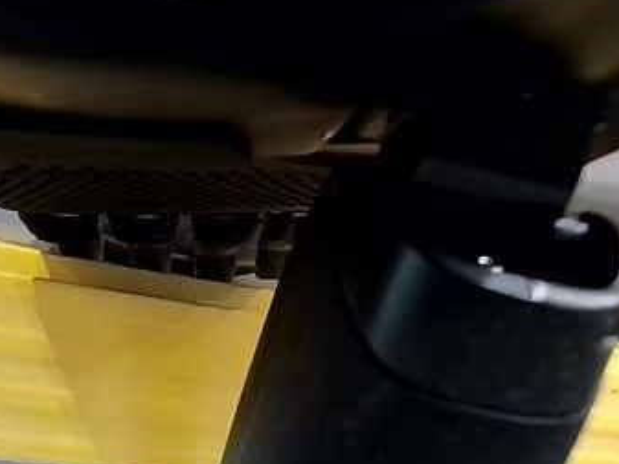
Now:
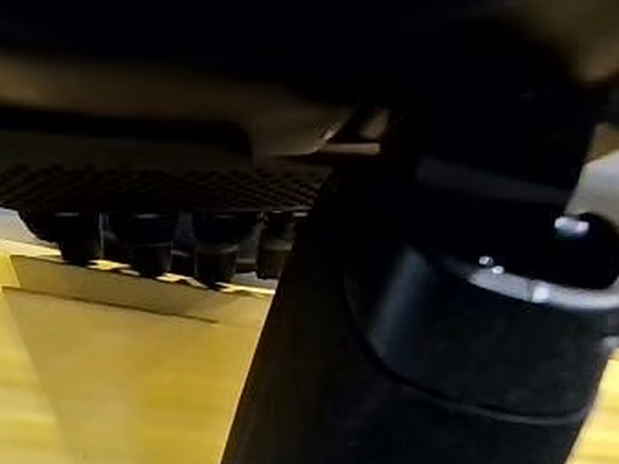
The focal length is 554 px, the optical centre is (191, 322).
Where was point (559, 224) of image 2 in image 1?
on the gripper
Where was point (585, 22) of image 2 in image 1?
on the gripper
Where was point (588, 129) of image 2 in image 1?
on the gripper
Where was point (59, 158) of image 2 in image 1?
on the gripper
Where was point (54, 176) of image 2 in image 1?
on the gripper
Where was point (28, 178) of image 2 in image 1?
on the gripper
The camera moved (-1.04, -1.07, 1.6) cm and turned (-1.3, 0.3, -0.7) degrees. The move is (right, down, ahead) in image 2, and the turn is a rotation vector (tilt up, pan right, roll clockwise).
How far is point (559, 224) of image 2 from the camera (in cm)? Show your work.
Same point in image 1: it moves with the camera, so can't triangulate
Depth: about 5.3 cm
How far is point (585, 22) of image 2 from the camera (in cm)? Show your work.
Same point in image 1: it moves with the camera, so can't triangulate
Depth: about 4.9 cm
